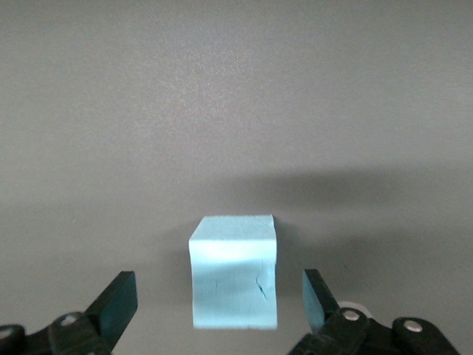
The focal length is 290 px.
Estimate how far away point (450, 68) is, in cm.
21.2
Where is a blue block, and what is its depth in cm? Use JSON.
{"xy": [232, 248], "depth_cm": 17.8}
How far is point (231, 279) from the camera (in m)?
0.18
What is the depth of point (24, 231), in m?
0.26
